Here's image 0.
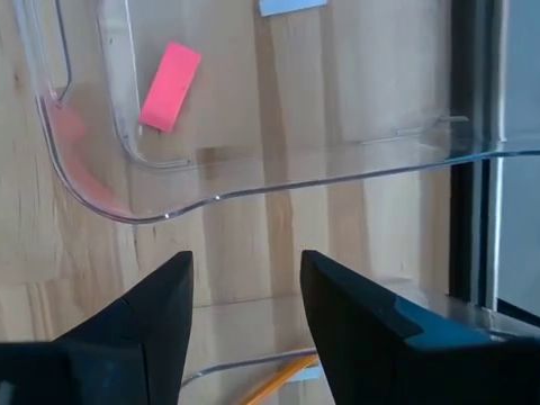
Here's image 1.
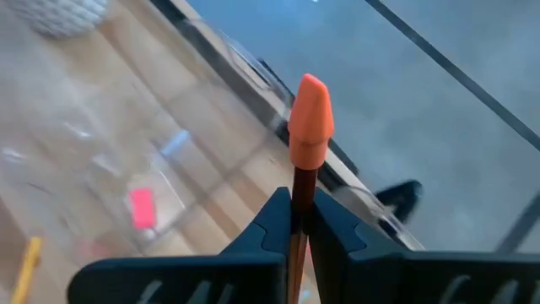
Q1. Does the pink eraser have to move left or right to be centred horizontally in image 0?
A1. right

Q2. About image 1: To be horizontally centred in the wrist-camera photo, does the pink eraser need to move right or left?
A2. right

